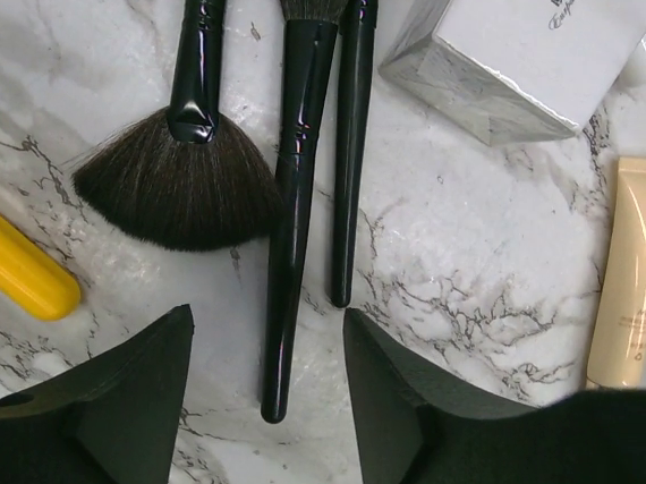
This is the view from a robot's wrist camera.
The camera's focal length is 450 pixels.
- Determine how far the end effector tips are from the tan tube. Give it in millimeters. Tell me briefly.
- 154 mm in a straight line.
